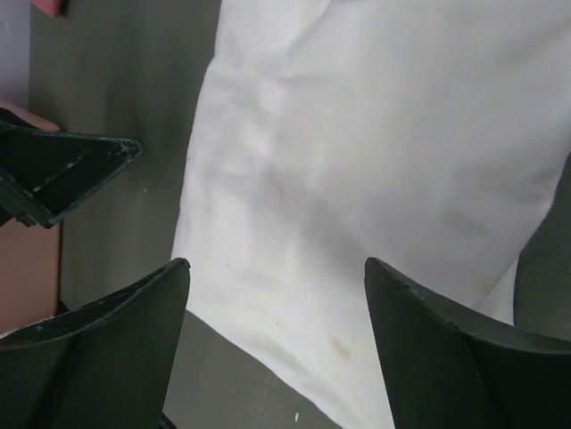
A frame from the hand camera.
In camera coordinates, the surface at (348, 348) has a depth of 0.188 m.
For the surface at (302, 237) versus the surface at (451, 33), the deeper object is the surface at (302, 237).
Between the surface at (176, 219) and the surface at (264, 143), the object deeper in the scene is the surface at (176, 219).
The image puts the surface at (451, 305) at a depth of 0.095 m.
Measured in 3D, the distance from the surface at (302, 237) to the surface at (502, 113) is 0.115 m.
The z-distance from the camera to the surface at (502, 113) is 0.150 m.
